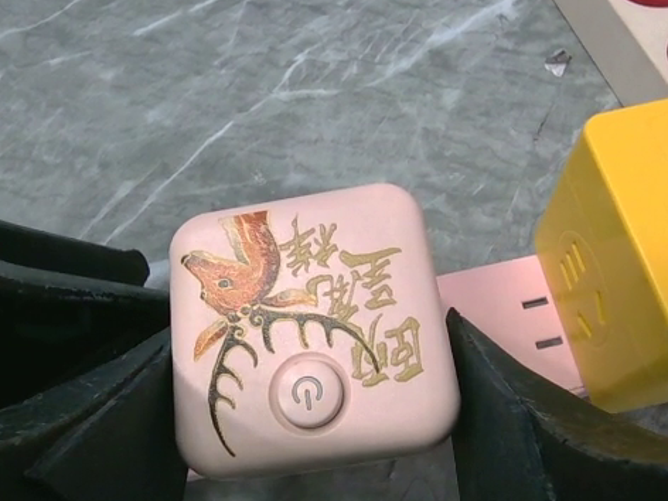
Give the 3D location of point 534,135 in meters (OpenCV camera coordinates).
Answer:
(0.073, -0.042, 0.202)

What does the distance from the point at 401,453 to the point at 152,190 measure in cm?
15.0

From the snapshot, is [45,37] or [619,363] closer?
[619,363]

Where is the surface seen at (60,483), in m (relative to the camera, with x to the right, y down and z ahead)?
(-0.037, 0.031, 0.074)

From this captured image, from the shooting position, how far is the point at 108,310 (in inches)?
5.01

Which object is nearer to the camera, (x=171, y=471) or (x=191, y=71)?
(x=171, y=471)

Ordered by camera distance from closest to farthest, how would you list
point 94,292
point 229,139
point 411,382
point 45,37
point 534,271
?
point 411,382
point 94,292
point 534,271
point 229,139
point 45,37

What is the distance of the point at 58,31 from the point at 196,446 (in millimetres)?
220

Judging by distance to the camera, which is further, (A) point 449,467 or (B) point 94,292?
(A) point 449,467

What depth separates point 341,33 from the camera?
0.754 ft

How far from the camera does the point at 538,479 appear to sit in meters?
0.073

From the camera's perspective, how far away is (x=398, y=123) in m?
0.211

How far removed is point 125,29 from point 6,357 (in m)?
0.179

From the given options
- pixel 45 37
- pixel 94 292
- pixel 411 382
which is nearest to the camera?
pixel 411 382

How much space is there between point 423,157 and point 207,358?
0.126 m

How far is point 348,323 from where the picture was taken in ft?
0.347

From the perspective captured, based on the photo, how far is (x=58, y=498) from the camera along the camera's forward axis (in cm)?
7.4

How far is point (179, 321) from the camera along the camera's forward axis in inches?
4.32

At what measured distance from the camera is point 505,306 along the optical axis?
0.523 feet

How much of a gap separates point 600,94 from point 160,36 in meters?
0.180

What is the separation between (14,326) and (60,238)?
0.070 m

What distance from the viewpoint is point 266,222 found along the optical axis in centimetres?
11.5

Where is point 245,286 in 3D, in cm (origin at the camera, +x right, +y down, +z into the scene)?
(-1.8, 0.7, 11.1)
